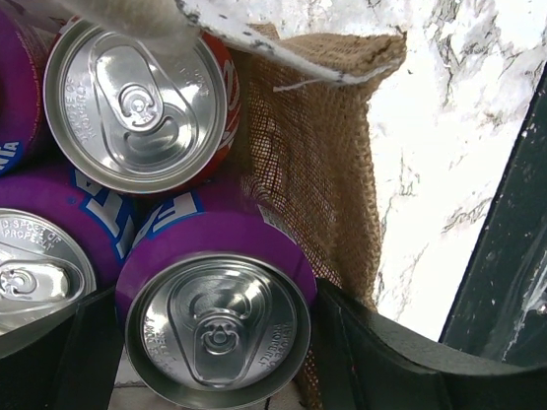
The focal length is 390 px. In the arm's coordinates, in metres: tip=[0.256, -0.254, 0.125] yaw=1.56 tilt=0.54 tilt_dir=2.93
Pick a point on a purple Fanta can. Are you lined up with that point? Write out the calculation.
Purple Fanta can: pixel (214, 325)
Going straight down, the gripper lands at: (218, 284)
Error right in the image ≈ -0.004 m
Error up in the image ≈ 0.005 m, ignoring height (the point only appears below the landing spot because of the viewpoint)
Image right, in the arm's axes = (cos(yaw), sin(yaw)) = (cos(1.56), sin(1.56)) = (0.011, 1.000)
Image up, in the arm's axes = (-sin(yaw), cos(yaw)) = (-1.000, 0.011)
Move = error right × image right + error up × image up = -0.004 × (0.011, 1.000) + 0.005 × (-1.000, 0.011) = (-0.005, -0.004) m
Target = tip + move = (0.256, -0.254) + (-0.005, -0.004) = (0.251, -0.258) m
Length of the move = √((-0.005)² + (-0.004)²) = 0.006 m
Lined up (within 0.02 m)? 0.006 < 0.02, so yes
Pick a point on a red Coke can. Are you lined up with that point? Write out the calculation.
Red Coke can: pixel (140, 103)
Going straight down, the gripper lands at: (218, 284)
Error right in the image ≈ -0.023 m
Error up in the image ≈ 0.067 m
Image right, in the arm's axes = (cos(yaw), sin(yaw)) = (cos(1.56), sin(1.56)) = (0.011, 1.000)
Image up, in the arm's axes = (-sin(yaw), cos(yaw)) = (-1.000, 0.011)
Move = error right × image right + error up × image up = -0.023 × (0.011, 1.000) + 0.067 × (-1.000, 0.011) = (-0.067, -0.022) m
Target = tip + move = (0.256, -0.254) + (-0.067, -0.022) = (0.189, -0.276) m
Length of the move = √((-0.067)² + (-0.022)²) = 0.071 m
Lined up (within 0.02 m)? 0.071 ≥ 0.02, so no
